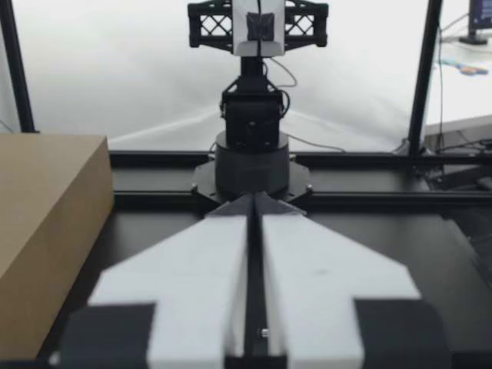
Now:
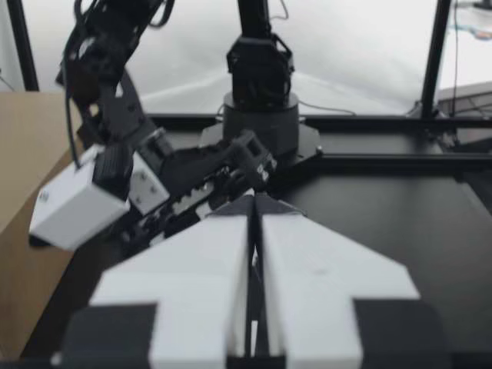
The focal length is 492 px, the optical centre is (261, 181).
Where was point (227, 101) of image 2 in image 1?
[221, 140]
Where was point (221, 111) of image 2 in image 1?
[213, 149]
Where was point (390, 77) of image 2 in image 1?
[378, 114]
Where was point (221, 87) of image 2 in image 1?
[215, 124]
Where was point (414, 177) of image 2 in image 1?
[402, 215]
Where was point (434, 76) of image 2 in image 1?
[421, 113]
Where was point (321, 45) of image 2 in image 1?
[311, 84]
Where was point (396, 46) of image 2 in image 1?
[383, 85]
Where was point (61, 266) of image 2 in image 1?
[54, 308]
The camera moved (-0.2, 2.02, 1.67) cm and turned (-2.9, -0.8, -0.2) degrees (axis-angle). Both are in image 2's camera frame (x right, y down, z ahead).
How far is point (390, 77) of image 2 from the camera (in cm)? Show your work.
Same point in image 1: (378, 114)
Lens distortion: small
With the camera's turn undone = (378, 114) rotated by (2.9, 0.8, 0.2) degrees = (387, 89)
Disparity in y = 89 - 77 = 12 px
Pixels from centre = 89 - 181 = -92 px
Depth = (focal length * move down - pixels from centre * move ahead) / disparity = (492 * 2.02 - (-92) * 1.67) / 12 = (993.84 - (-153.64)) / 12 = 1147.48 / 12 = 95.6 cm
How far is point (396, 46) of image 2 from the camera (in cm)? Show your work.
Same point in image 1: (383, 85)
Lens distortion: small
With the camera's turn undone = (383, 85) rotated by (2.9, 0.8, 0.2) degrees = (392, 59)
Disparity in y = 59 - 46 = 13 px
Pixels from centre = 59 - 181 = -122 px
Depth = (focal length * move down - pixels from centre * move ahead) / disparity = (492 * 2.02 - (-122) * 1.67) / 13 = (993.84 - (-203.74)) / 13 = 1197.58 / 13 = 92.1 cm
